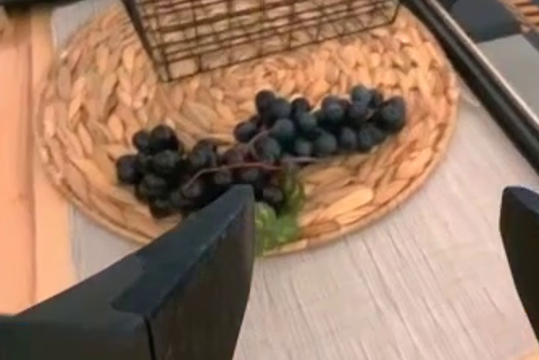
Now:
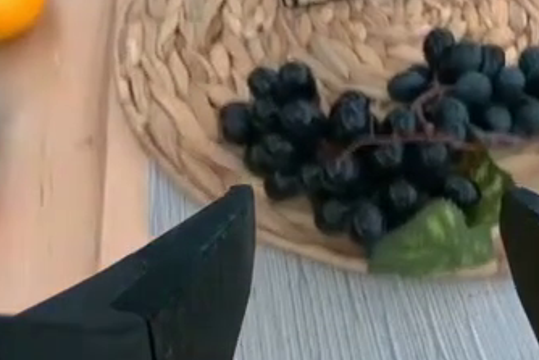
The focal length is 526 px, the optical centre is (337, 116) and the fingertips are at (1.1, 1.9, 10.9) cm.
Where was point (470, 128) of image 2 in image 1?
[281, 155]
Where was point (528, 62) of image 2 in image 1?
[325, 106]
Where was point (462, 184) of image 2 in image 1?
[275, 192]
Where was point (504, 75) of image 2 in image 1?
[302, 118]
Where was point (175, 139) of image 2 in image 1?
[85, 187]
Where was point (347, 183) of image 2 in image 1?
[195, 197]
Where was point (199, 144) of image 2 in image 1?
[103, 188]
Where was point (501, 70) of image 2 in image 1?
[303, 114]
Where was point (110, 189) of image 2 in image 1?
[40, 228]
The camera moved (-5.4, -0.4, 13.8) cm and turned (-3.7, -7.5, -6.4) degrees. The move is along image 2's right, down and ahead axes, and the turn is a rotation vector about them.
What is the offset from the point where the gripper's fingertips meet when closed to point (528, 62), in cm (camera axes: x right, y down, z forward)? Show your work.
Same point in image 1: (325, 106)
Lens distortion: small
Corrected for the turn = (325, 106) rotated by (3.7, 7.5, 6.4) degrees = (397, 74)
Shift in x = 397 − 528 = -131 px
Pixels from centre = 397 − 337 = 60 px
Depth = (focal length × move right − pixels from centre × move ahead) ÷ shift = (526 × (-5.4) − 60 × 13.8) ÷ (-131) = (-2840.4 − 828) ÷ (-131) = -3668.4 ÷ (-131) = 28.0 cm
Right of the camera = (x − centre x) × depth ÷ focal length = (528 − 337) × 28.0 ÷ 526 = 10.2 cm
Down from the camera = (y − centre y) × depth ÷ focal length = (62 − 116) × 28.0 ÷ 526 = -2.9 cm
Offset = (right, down, depth) − fingertips = (10.2, -2.9, 28.0) − (1.1, 1.9, 10.9) = (9.1, -4.8, 17.1) cm
Between the fingers? no
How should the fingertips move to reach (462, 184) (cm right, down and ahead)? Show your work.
Same point in image 1: (275, 192)
Lens distortion: small
Corrected for the turn = (275, 192) rotated by (3.7, 7.5, 6.4) degrees = (338, 154)
Shift in x = 338 − 462 = -124 px
Pixels from centre = 338 − 337 = 1 px
Depth = (focal length × move right − pixels from centre × move ahead) ÷ shift = (526 × (-5.4) − 1 × 13.8) ÷ (-124) = (-2840.4 − 13.8) ÷ (-124) = -2854.2 ÷ (-124) = 23.0 cm
Right of the camera = (x − centre x) × depth ÷ focal length = (462 − 337) × 23.0 ÷ 526 = 5.5 cm
Down from the camera = (y − centre y) × depth ÷ focal length = (184 − 116) × 23.0 ÷ 526 = 3.0 cm
Offset = (right, down, depth) − fingertips = (5.5, 3.0, 23.0) − (1.1, 1.9, 10.9) = (4.4, 1.1, 12.1) cm
Between the fingers? no
